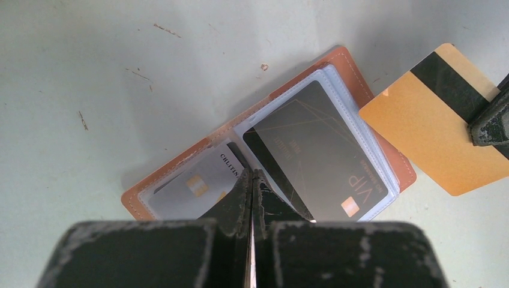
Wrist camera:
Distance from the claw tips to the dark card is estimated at 3.4 centimetres.
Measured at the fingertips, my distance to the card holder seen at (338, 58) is 8.8 centimetres.
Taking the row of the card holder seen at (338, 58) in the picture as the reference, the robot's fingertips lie below it.
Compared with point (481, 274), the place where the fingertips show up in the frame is higher.
